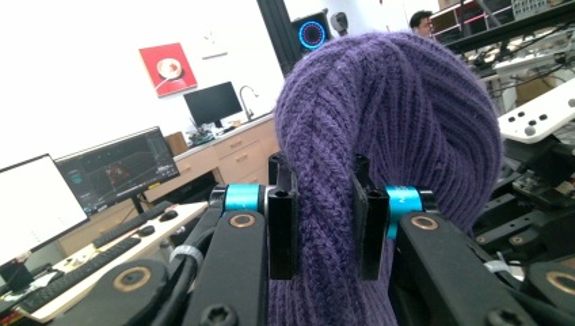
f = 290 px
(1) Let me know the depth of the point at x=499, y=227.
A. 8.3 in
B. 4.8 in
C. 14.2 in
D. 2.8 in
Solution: A
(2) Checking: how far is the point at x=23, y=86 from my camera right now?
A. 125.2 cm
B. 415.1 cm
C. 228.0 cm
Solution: C
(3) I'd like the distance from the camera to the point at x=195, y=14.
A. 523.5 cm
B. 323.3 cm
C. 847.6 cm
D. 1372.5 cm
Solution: B
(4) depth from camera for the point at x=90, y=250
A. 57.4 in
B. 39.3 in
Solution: A
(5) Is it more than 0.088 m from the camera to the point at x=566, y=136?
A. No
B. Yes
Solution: B
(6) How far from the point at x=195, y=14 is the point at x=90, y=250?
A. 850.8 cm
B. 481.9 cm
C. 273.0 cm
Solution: C
